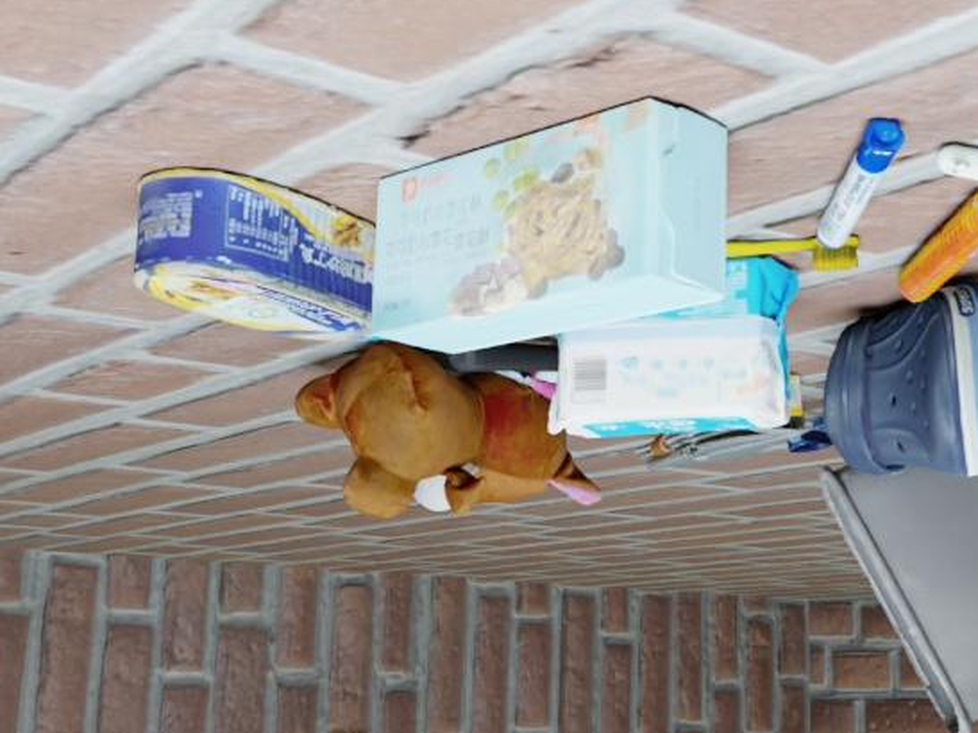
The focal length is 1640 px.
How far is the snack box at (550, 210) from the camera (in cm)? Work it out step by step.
Opposite edges: (374, 261), (727, 192)
Physical size ~ 15.4 cm
Size in the image = sqrt((727 - 374)**2 + (261 - 192)**2) = 360 px
Distance = focal length * physical size / size in the image = 1640 * 15.4 / 360 = 70.2 cm
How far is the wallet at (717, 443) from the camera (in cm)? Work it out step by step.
Opposite edges: (647, 455), (802, 433)
Physical size ~ 12.8 cm
Size in the image = sqrt((802 - 647)**2 + (455 - 433)**2) = 157 px
Distance = focal length * physical size / size in the image = 1640 * 12.8 / 157 = 133.7 cm
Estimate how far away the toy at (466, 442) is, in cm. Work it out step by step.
Opposite edges: (295, 399), (599, 499)
Physical size ~ 22.0 cm
Size in the image = sqrt((599 - 295)**2 + (499 - 399)**2) = 320 px
Distance = focal length * physical size / size in the image = 1640 * 22.0 / 320 = 112.8 cm
